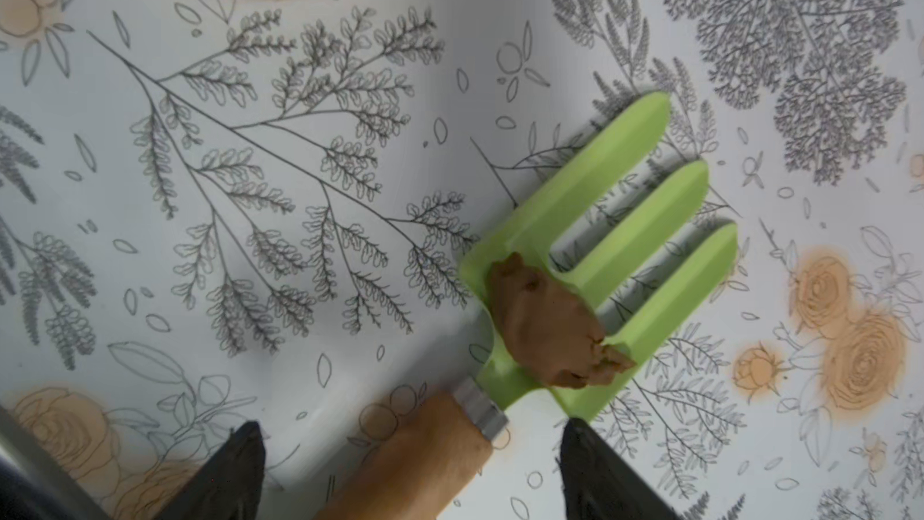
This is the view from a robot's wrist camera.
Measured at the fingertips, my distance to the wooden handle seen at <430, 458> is 2.1 centimeters.
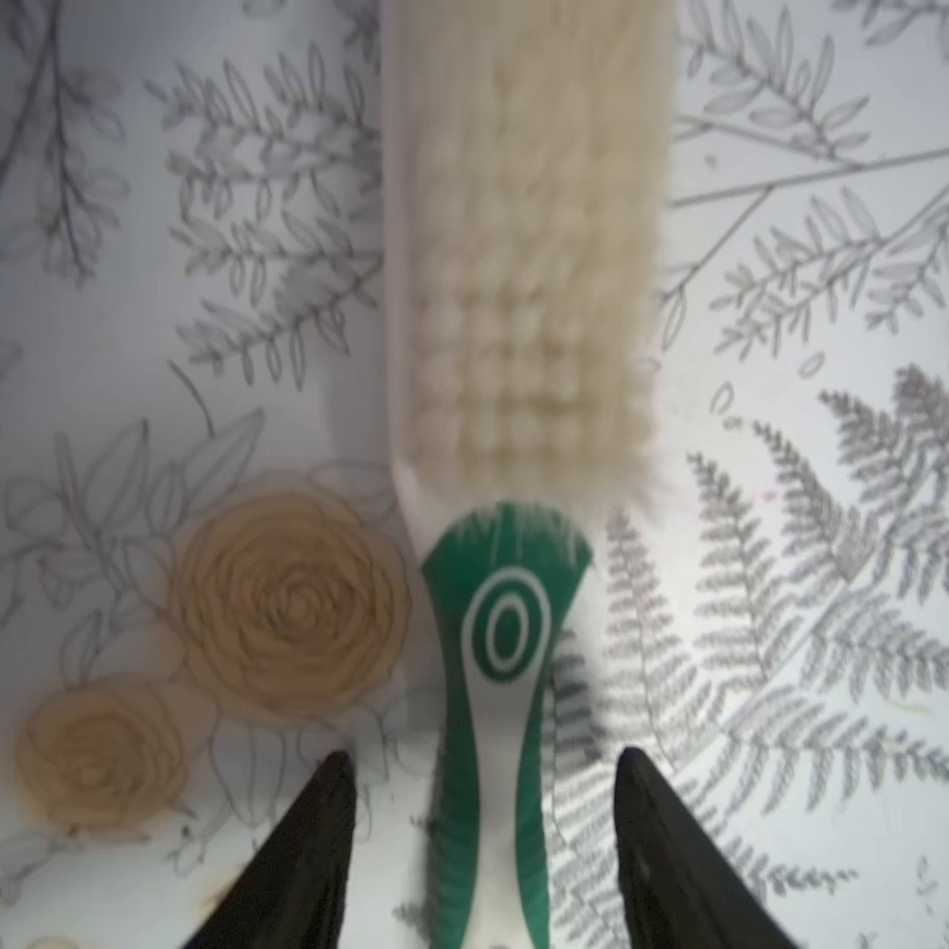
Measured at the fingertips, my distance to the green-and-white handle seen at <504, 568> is 4.0 centimeters.
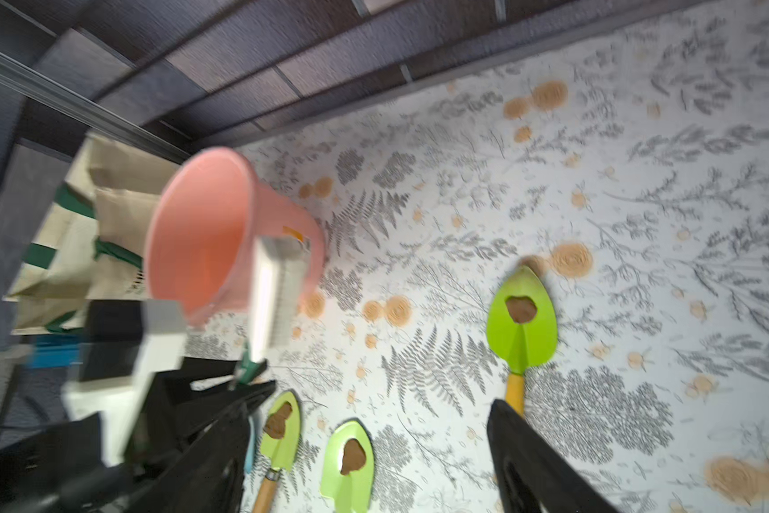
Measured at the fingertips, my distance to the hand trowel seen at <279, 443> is 44.5 centimeters.
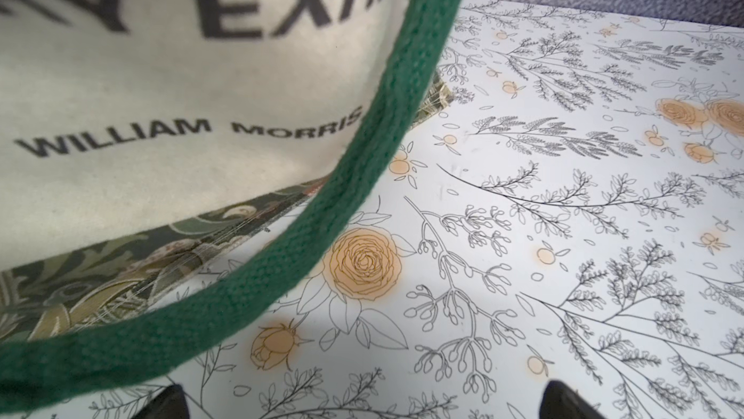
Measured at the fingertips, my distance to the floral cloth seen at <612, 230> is 17.8 centimeters.
